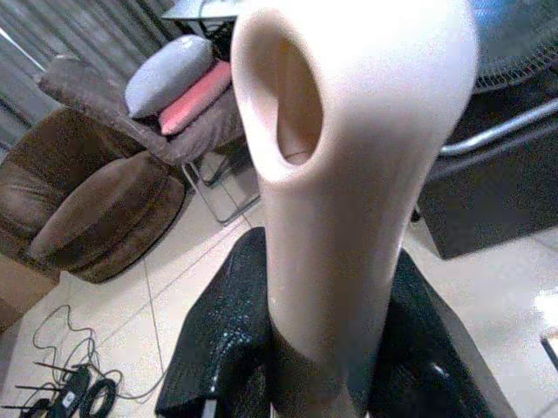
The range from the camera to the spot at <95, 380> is 138.9 cm.
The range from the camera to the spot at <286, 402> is 7.2 cm.
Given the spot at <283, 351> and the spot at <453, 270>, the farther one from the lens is the spot at <453, 270>.
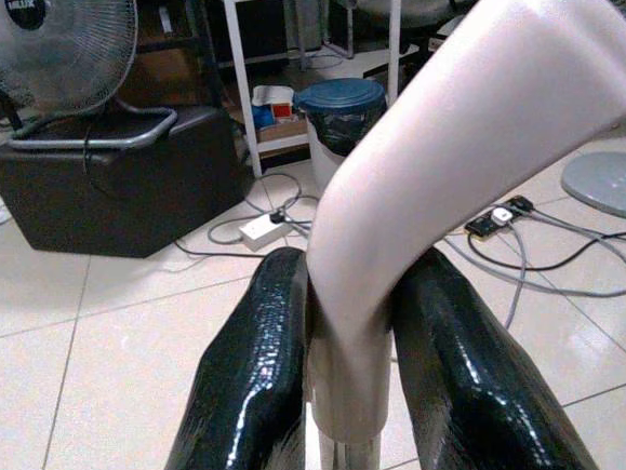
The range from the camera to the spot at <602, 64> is 6.0 cm.
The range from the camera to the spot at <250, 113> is 139.4 cm.
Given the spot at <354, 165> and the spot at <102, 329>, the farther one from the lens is the spot at <102, 329>.
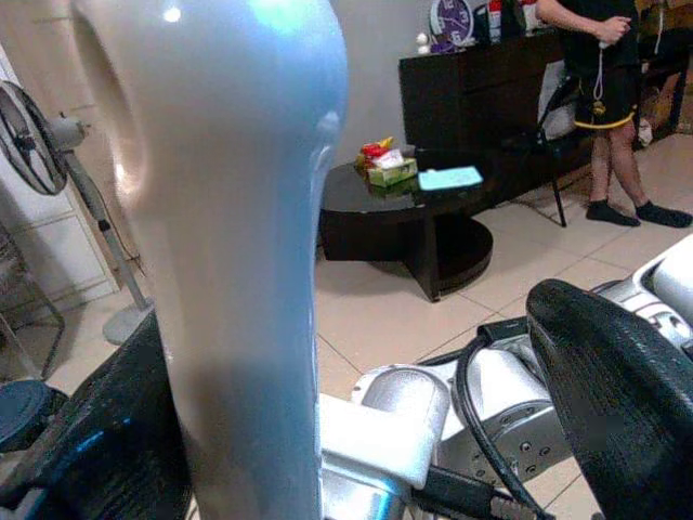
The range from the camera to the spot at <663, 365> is 6.5 cm.
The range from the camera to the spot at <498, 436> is 24.4 cm.
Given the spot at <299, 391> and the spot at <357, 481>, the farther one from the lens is the spot at <357, 481>.
